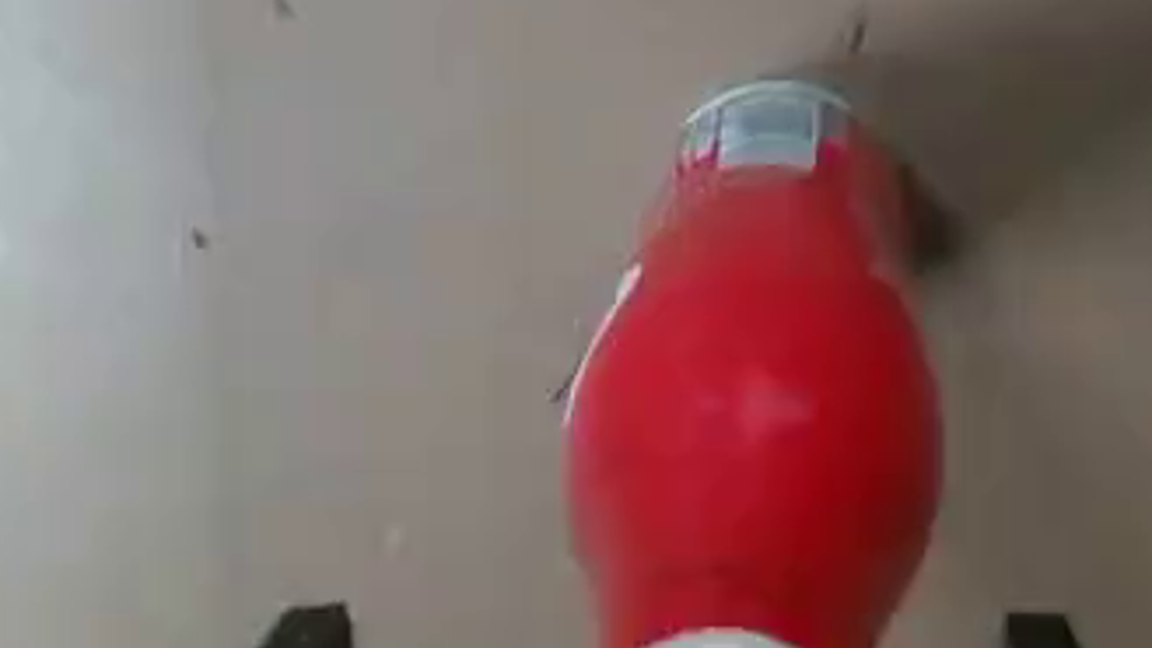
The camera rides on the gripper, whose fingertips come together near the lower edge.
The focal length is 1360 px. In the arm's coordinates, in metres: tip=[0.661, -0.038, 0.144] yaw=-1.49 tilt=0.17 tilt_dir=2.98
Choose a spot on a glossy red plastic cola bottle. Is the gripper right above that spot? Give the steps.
Glossy red plastic cola bottle: at (751, 429)
Where the gripper would land: (686, 645)
Gap right in the image ≈ 0.007 m
Gap up in the image ≈ 0.025 m
Image right, in the arm's axes = (cos(yaw), sin(yaw)) = (cos(-1.49), sin(-1.49)) = (0.081, -0.997)
Image up, in the arm's axes = (-sin(yaw), cos(yaw)) = (0.997, 0.081)
Move = gap right × image right + gap up × image up = 0.007 × (0.081, -0.997) + 0.025 × (0.997, 0.081) = (0.025, -0.005) m
New position = tip + move = (0.661, -0.038) + (0.025, -0.005) = (0.686, -0.043) m
Length of the move = √(0.025² + (-0.005)²) = 0.025 m
Lined up (within 0.02 m)? 0.025 ≥ 0.02, so no
